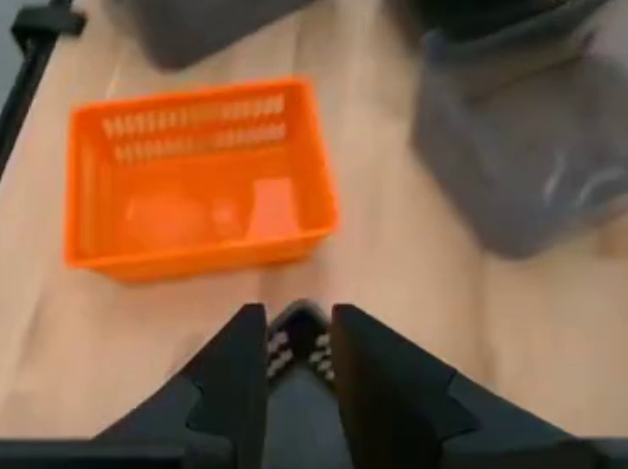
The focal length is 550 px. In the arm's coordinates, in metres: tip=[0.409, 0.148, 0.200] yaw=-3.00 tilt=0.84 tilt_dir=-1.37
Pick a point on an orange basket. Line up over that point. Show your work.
Orange basket: at (199, 184)
Spot straight below the gripper: (300, 445)
Offset right in the picture: about -0.064 m
Offset up in the picture: about 0.170 m
Picture right, in the arm's axes = (cos(yaw), sin(yaw)) = (cos(-3.00), sin(-3.00)) = (-0.990, -0.141)
Picture up, in the arm's axes = (-sin(yaw), cos(yaw)) = (0.141, -0.990)
Move = offset right * picture right + offset up * picture up = -0.064 * (-0.990, -0.141) + 0.170 * (0.141, -0.990) = (0.087, -0.159) m
Goal = tip + move = (0.409, 0.148) + (0.087, -0.159) = (0.496, -0.011) m
Distance to move = sqrt(0.087^2 + (-0.159)^2) = 0.181 m
Lined up already (within 0.02 m)? 0.181 >= 0.02, so no
